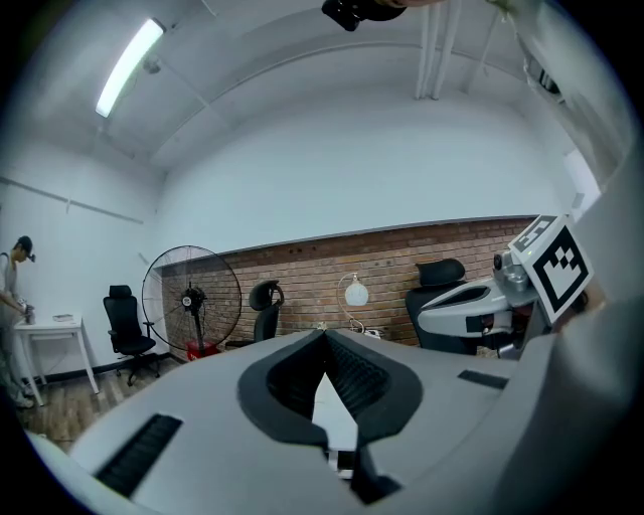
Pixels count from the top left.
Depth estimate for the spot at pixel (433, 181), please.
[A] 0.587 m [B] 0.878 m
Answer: B
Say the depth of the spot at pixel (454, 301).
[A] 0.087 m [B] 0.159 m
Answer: B
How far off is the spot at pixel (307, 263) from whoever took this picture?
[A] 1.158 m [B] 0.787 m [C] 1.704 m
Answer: A
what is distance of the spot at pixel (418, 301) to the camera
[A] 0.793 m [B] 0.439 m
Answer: A
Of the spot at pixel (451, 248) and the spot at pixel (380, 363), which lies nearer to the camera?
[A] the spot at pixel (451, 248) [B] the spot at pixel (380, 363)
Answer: B
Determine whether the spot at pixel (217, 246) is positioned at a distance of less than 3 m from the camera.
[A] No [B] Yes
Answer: B
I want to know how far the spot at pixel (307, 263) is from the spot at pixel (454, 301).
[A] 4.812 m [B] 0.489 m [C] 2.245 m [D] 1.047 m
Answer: D
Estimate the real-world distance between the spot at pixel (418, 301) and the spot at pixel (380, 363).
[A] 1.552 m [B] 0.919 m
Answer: B
